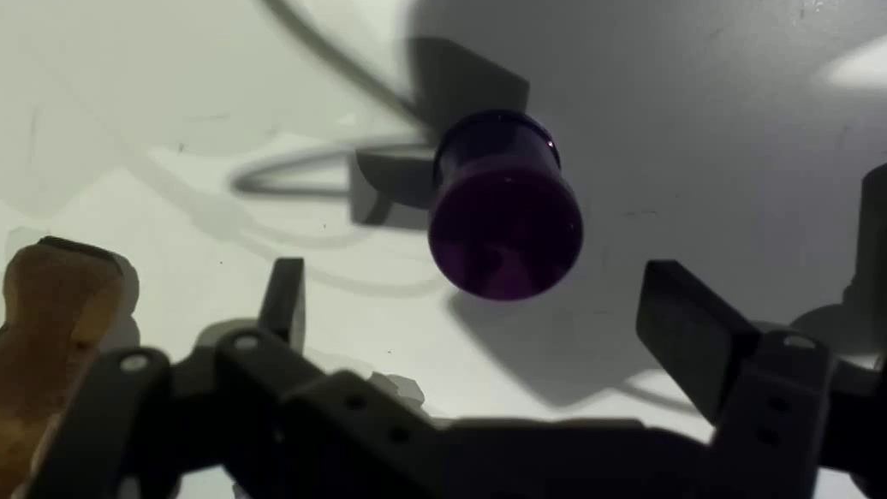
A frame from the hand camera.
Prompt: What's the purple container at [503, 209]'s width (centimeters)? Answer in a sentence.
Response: The purple container at [503, 209] measures 4.1 centimetres across.

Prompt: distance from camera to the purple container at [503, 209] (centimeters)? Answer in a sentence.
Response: The estimated depth of the purple container at [503, 209] from the camera is 18.1 centimetres.

